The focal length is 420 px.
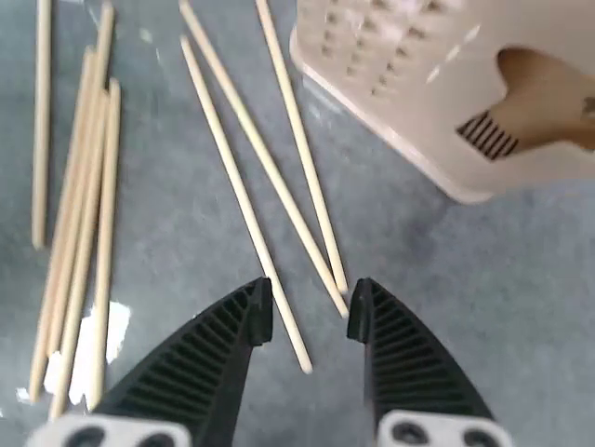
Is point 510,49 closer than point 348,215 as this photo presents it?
Yes

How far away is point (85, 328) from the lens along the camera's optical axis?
22.2 centimetres

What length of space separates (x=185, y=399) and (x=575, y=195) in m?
0.243

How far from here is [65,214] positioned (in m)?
0.219

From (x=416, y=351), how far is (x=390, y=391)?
0.61 inches

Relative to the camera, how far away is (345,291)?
230 mm

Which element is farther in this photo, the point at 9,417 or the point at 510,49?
the point at 9,417

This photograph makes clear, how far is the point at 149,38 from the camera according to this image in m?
0.229

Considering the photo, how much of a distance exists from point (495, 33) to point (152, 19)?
0.616 ft

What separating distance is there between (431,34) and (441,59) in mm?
10

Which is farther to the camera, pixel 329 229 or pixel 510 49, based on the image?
pixel 329 229

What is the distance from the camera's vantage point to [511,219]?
239mm

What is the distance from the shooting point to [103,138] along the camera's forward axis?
0.223 metres

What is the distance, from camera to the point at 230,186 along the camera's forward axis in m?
0.229

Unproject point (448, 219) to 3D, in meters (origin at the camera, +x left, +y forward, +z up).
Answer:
(-0.080, 0.236, 0.003)

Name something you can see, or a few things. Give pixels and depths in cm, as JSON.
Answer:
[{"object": "beige perforated plastic basket", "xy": [417, 84], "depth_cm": 16.6}]

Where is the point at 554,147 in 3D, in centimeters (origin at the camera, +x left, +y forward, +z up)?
(-8.1, 13.8, 2.5)

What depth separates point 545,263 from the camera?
0.785ft
